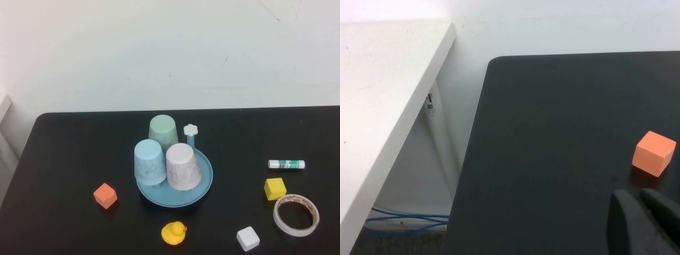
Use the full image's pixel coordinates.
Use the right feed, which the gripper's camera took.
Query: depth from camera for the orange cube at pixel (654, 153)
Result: The depth is 14.7 in.
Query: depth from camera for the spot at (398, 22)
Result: The depth is 23.8 in.
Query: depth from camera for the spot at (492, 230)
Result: The depth is 13.6 in.
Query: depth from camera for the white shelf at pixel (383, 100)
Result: The depth is 16.7 in.
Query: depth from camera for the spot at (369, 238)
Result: The depth is 41.5 in.
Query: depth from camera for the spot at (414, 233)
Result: The depth is 41.5 in.
